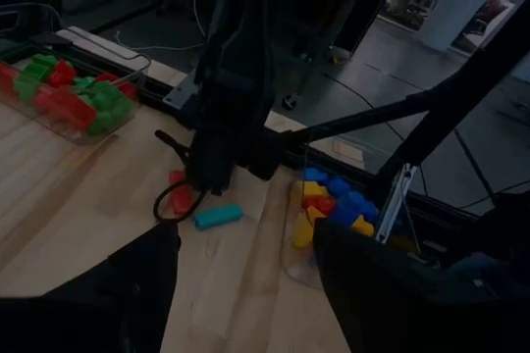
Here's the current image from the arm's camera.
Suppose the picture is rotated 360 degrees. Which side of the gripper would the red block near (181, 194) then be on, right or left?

left

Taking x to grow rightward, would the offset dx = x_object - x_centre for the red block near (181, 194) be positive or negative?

negative

